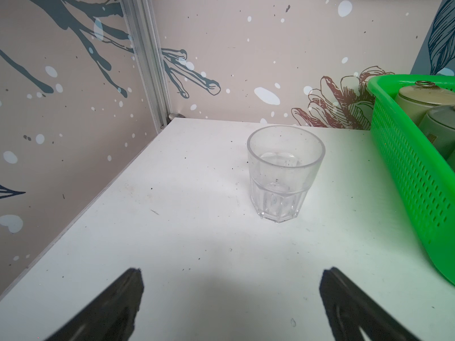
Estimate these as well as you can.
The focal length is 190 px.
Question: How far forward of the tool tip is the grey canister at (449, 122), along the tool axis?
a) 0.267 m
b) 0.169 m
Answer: b)

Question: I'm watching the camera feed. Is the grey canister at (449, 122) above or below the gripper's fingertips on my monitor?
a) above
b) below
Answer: a)

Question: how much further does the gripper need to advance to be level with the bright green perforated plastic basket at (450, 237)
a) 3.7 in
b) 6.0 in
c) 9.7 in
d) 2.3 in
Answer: d)

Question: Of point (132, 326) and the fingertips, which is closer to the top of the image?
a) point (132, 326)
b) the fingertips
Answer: b)

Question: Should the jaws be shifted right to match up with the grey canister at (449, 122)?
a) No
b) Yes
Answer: b)

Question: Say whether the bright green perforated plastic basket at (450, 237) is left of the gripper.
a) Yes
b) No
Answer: b)

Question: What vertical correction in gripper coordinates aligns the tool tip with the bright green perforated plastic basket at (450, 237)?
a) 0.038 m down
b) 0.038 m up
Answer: a)

